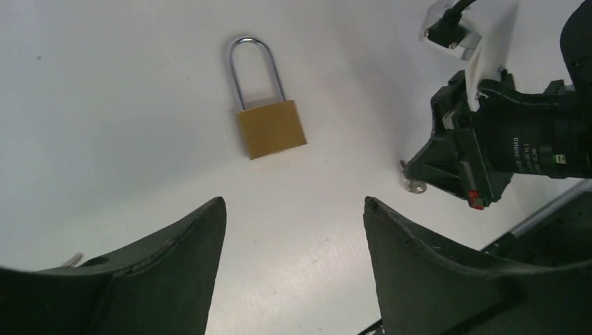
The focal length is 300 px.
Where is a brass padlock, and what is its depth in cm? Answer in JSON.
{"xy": [270, 123], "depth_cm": 27.6}
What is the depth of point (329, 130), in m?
0.311
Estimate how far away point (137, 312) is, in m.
0.067
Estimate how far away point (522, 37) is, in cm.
41.4
